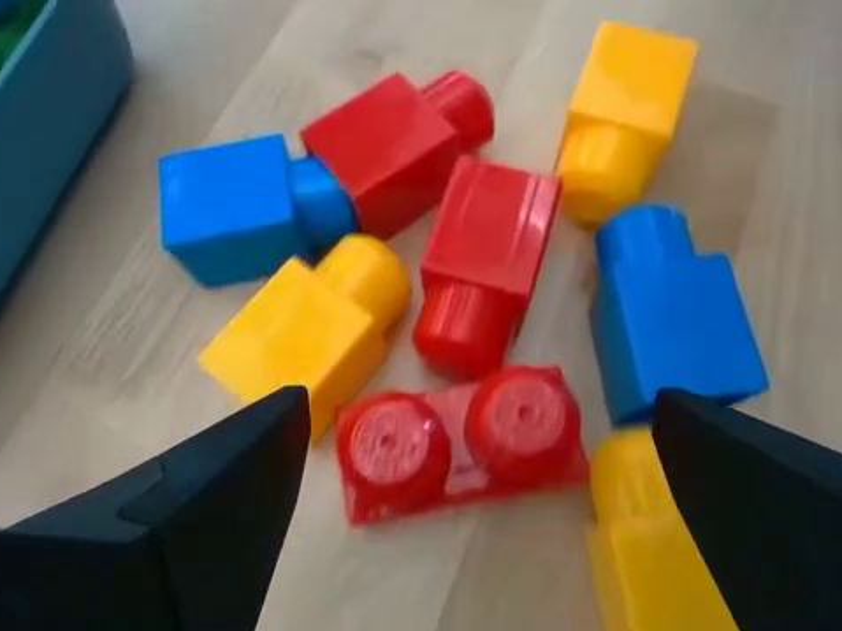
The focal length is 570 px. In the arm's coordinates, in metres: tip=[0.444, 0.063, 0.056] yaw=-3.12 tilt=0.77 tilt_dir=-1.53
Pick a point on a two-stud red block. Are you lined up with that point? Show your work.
Two-stud red block: pixel (459, 438)
Going straight down, the gripper lands at: (473, 447)
Offset right in the image ≈ -0.003 m
Offset up in the image ≈ 0.004 m
Image right, in the arm's axes = (cos(yaw), sin(yaw)) = (cos(-3.12), sin(-3.12)) = (-1.000, -0.022)
Image up, in the arm's axes = (-sin(yaw), cos(yaw)) = (0.022, -1.000)
Move = offset right × image right + offset up × image up = -0.003 × (-1.000, -0.022) + 0.004 × (0.022, -1.000) = (0.003, -0.004) m
New position = tip + move = (0.444, 0.063) + (0.003, -0.004) = (0.447, 0.059) m
Length of the move = √(0.003² + (-0.004)²) = 0.005 m
Lined up (within 0.02 m)? 0.005 < 0.02, so yes
